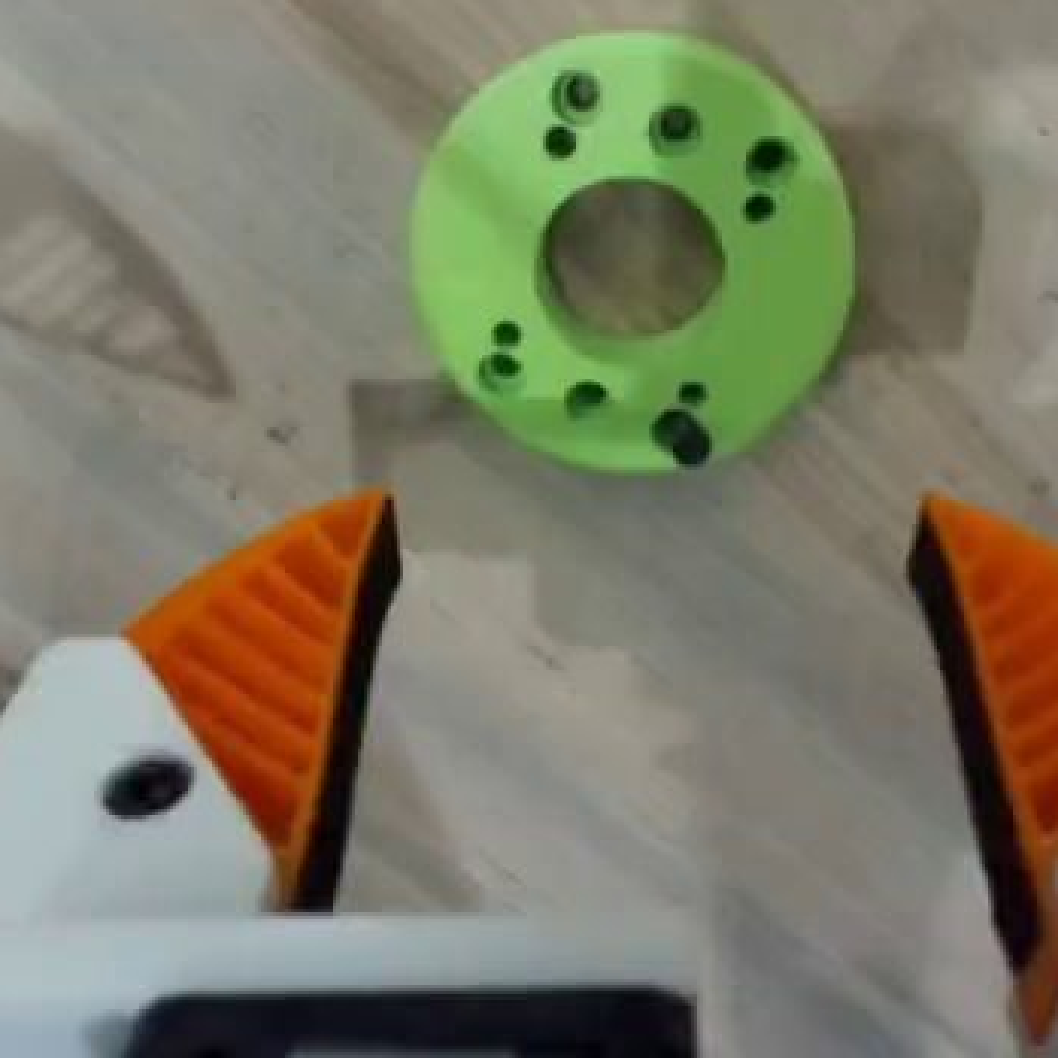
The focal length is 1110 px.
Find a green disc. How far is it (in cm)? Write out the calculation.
Position in the image: (635, 104)
Opposite edges: (413, 253), (853, 253)
Span in pixels = 853 - 413 = 440 px
Actual span ≈ 8.7 cm
Depth = focal length × actual span / span in pixels = 1110 × 8.7 / 440 = 21.9 cm
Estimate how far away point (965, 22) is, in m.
0.215
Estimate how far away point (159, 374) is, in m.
0.253
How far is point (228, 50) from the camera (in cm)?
22.3
